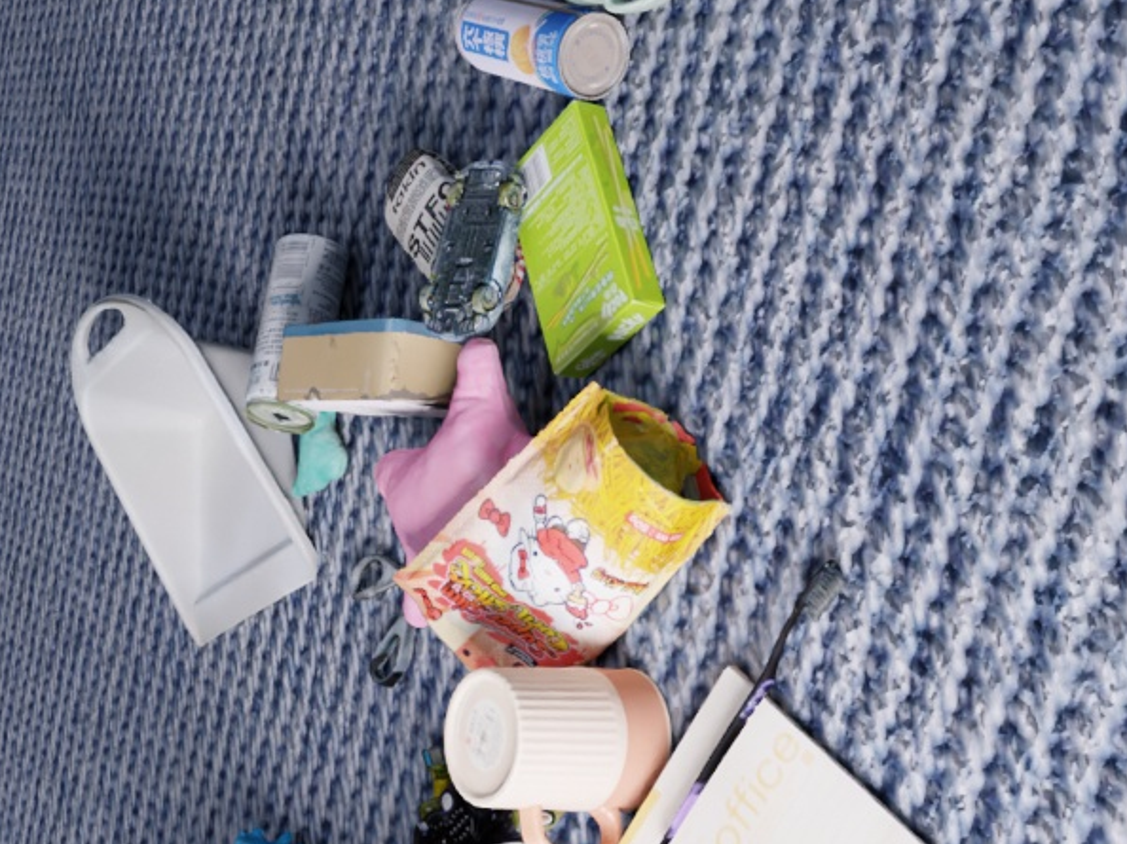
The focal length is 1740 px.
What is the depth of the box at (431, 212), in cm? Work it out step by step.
Edge pixels: (478, 161), (478, 313)
Real span ≈ 10.5 cm
Span in pixels = 313 - 161 = 152 px
Distance = focal length × real span / span in pixels = 1740 × 10.5 / 152 = 120.2 cm
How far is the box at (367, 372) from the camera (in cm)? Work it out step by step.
Edge pixels: (280, 360), (456, 371)
Real span ≈ 12.4 cm
Span in pixels = √((456 - 280)² + (371 - 360)²) = 176 px
Distance = focal length × real span / span in pixels = 1740 × 12.4 / 176 = 122.6 cm
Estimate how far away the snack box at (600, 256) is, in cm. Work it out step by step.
Edge pixels: (552, 122), (614, 354)
Real span ≈ 15.0 cm
Span in pixels = √((614 - 552)² + (354 - 122)²) = 240 px
Distance = focal length × real span / span in pixels = 1740 × 15.0 / 240 = 108.8 cm
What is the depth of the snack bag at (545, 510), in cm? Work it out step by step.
Edge pixels: (687, 431), (460, 659)
Real span ≈ 19.0 cm
Span in pixels = √((687 - 460)² + (659 - 431)²) = 322 px
Distance = focal length × real span / span in pixels = 1740 × 19.0 / 322 = 102.7 cm
